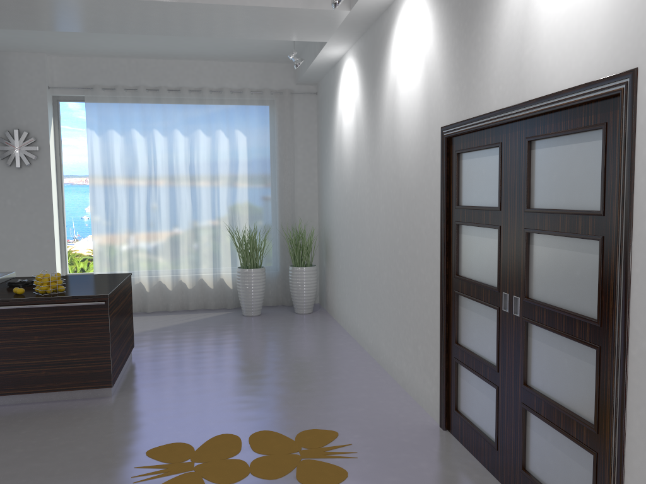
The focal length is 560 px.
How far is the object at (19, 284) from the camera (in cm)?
497.5
